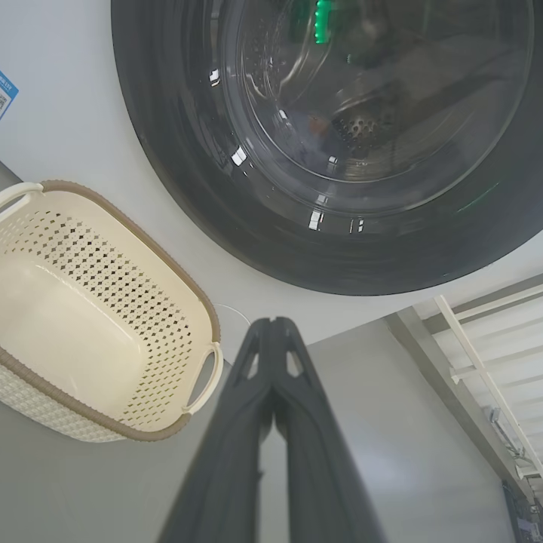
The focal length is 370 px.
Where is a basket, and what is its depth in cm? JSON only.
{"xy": [73, 323], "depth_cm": 49.6}
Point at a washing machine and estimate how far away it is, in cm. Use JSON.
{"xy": [368, 153], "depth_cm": 42.3}
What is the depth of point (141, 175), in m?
0.454
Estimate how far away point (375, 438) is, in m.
1.015
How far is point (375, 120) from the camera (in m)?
0.405
